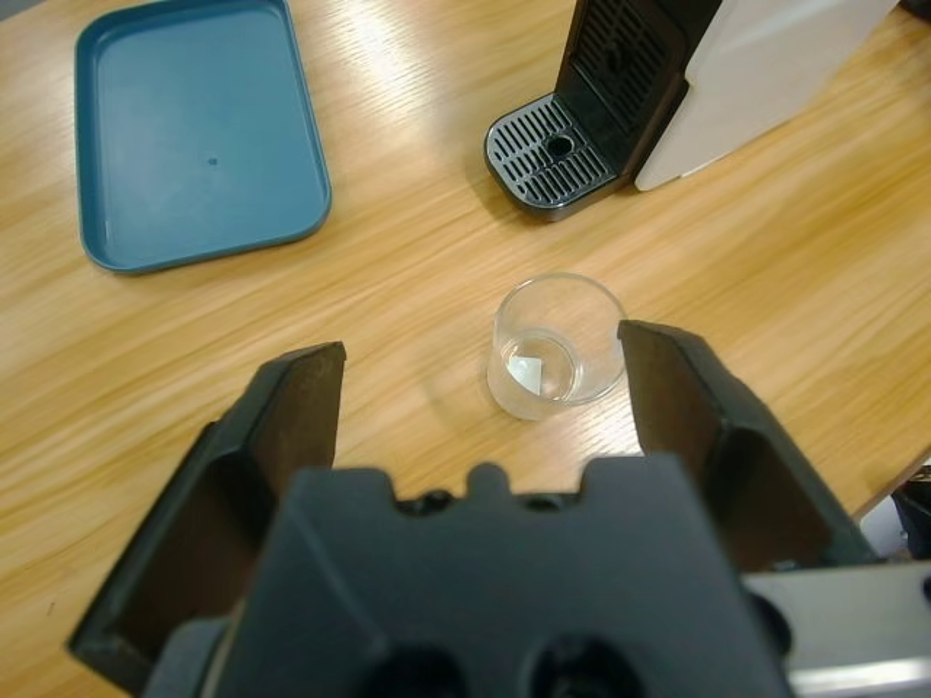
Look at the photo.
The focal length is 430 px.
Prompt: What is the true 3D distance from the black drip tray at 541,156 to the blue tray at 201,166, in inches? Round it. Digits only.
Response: 10

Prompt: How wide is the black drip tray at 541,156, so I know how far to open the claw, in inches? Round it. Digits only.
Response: 3

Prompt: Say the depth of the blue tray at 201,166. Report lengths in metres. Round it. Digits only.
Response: 0.32

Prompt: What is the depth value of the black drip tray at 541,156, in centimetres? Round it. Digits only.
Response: 31

